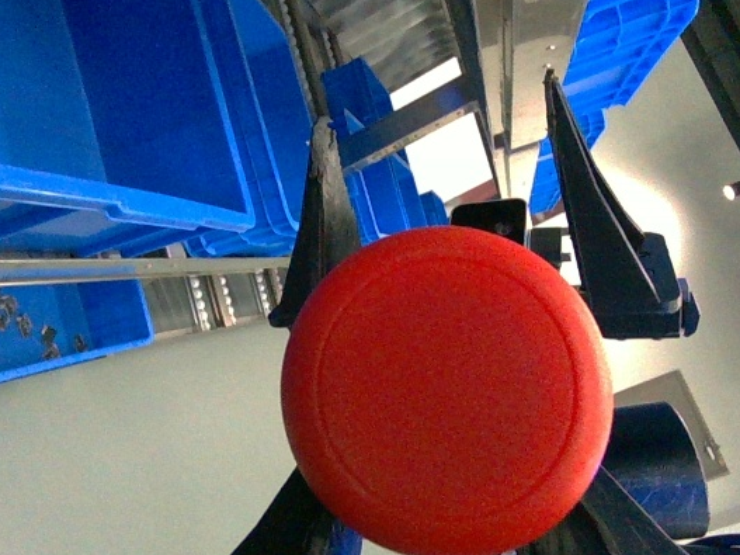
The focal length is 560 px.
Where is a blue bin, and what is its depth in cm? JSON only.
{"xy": [86, 135], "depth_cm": 61.1}
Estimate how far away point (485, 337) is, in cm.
6.3
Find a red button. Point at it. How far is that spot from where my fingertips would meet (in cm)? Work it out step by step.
Where the fingertips would meet: pixel (428, 403), depth: about 10.2 cm
Red button: pixel (447, 385), depth: about 6.2 cm
Forward = object depth - fingertip depth = 6.2 - 10.2 = -4.0 cm
Right of the fingertips: about -0.1 cm
Down from the fingertips: about -1.0 cm
Straight-line distance = sqrt(forward^2 + right^2 + down^2) = sqrt((-4.0)^2 + (-0.1)^2 + (-1.0)^2) = 4.1 cm
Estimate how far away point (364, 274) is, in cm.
6.4
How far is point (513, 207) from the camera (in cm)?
24.6
